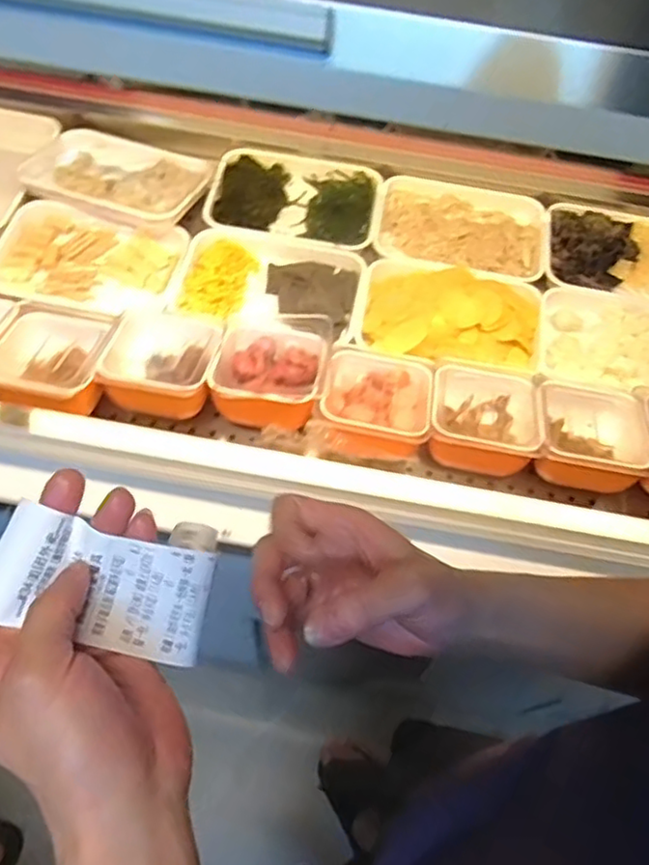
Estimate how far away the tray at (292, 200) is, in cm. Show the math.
Endpoints: (211, 183), (373, 211)
Actual size: about 29.4 cm
Size in the image = sqrt((373 - 211)^2 + (211 - 183)^2) = 164 px
Focal length: about 640 px
Distance = focal length * actual size / size in the image = 640 * 29.4 / 164 = 114.7 cm
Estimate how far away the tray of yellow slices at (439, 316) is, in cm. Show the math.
Endpoints: (364, 305), (538, 325)
Actual size: about 28.3 cm
Size in the image = sqrt((538 - 364)^2 + (325 - 305)^2) = 175 px
Distance = focal length * actual size / size in the image = 640 * 28.3 / 175 = 103.5 cm
